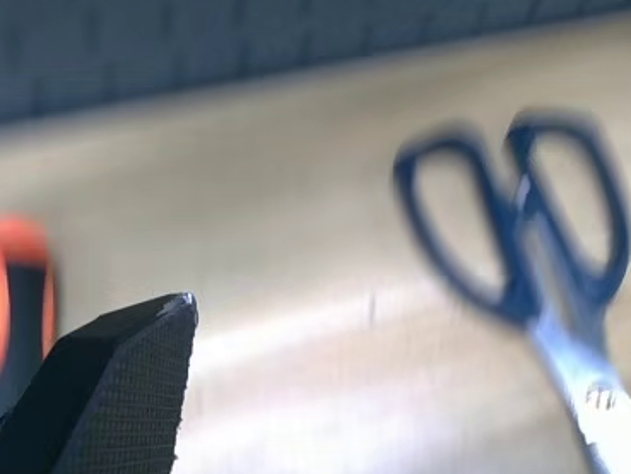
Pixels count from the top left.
- Tell me how much more distant the spot at [566, 17] is than the spot at [450, 473]. (in cm)
- 7 centimeters
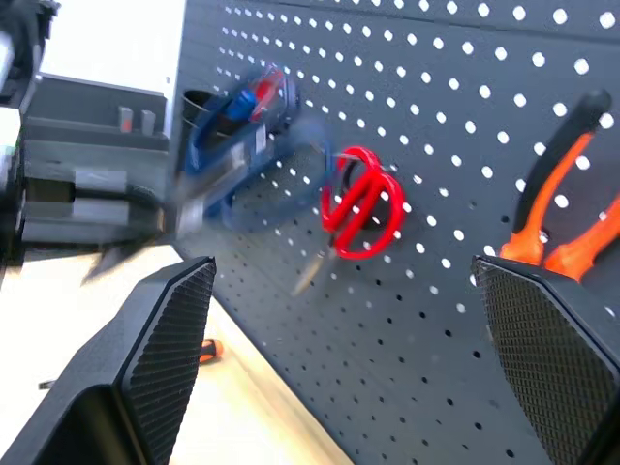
- Tell me how much more distant the spot at [277, 241] is than the spot at [604, 250]. (in cm)
- 22 centimeters
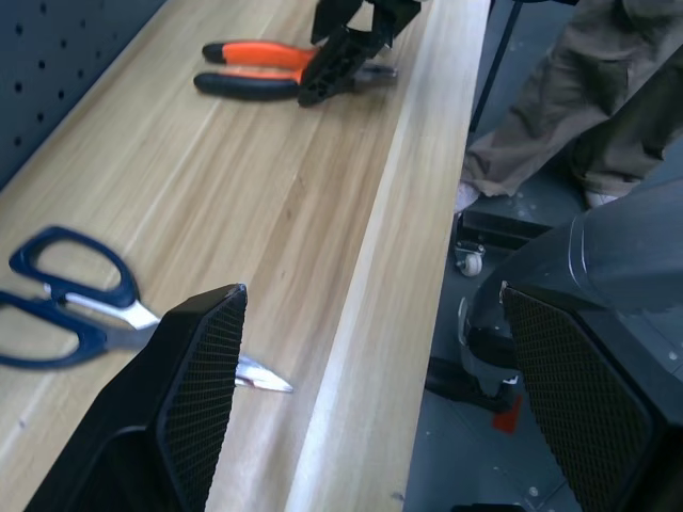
- Tell me how much more distant the spot at [282, 59] is than the spot at [432, 310]. (in cm)
- 9 centimeters
